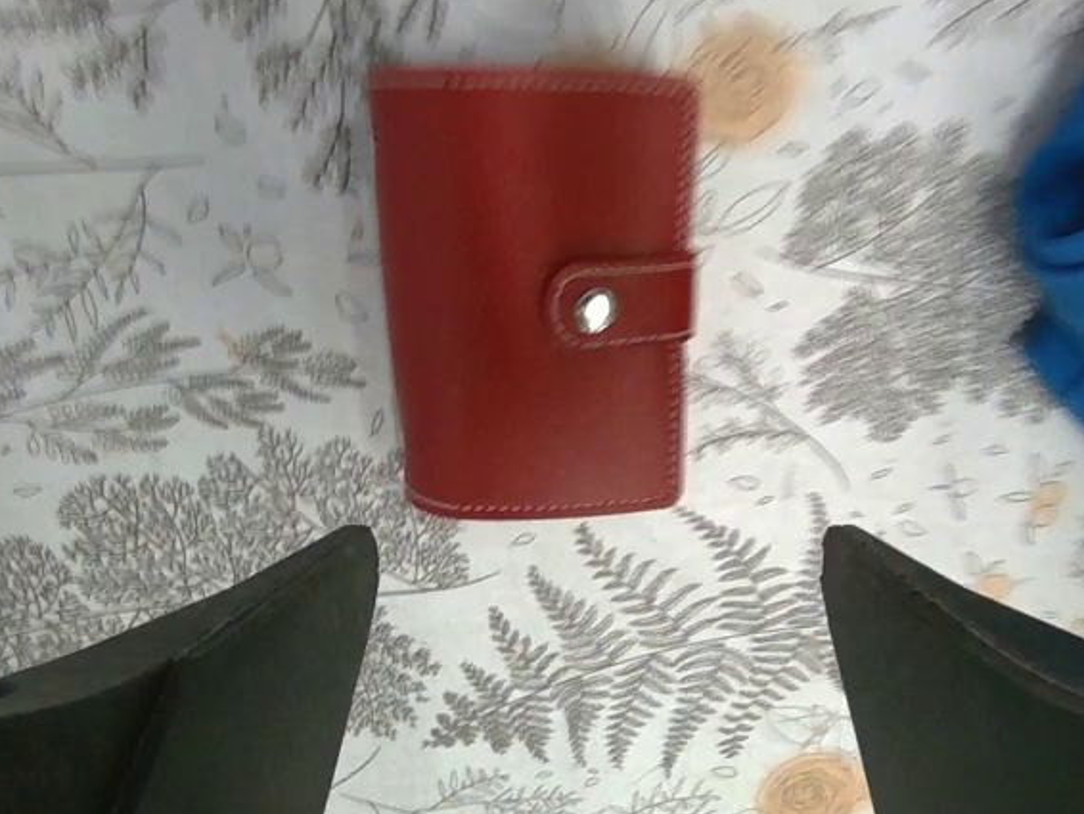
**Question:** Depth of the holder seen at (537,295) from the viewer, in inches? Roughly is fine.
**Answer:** 8 inches

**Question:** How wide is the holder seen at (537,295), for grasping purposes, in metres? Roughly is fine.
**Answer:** 0.07 metres

